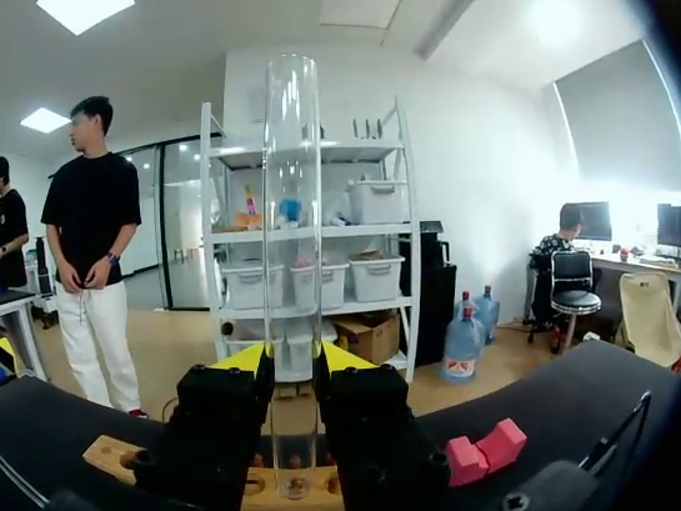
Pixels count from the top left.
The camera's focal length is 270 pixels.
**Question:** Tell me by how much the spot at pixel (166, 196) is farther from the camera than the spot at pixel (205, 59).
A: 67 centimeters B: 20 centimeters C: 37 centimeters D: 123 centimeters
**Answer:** D: 123 centimeters

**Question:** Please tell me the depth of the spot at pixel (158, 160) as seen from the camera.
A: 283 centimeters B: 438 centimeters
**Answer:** A: 283 centimeters

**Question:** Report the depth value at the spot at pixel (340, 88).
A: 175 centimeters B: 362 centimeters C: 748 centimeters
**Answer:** A: 175 centimeters

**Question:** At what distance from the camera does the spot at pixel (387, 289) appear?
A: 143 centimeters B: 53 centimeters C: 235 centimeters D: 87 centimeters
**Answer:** A: 143 centimeters

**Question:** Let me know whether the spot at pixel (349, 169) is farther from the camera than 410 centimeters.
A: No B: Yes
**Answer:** A: No

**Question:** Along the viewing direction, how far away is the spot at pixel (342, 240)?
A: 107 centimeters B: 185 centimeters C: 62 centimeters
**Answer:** B: 185 centimeters

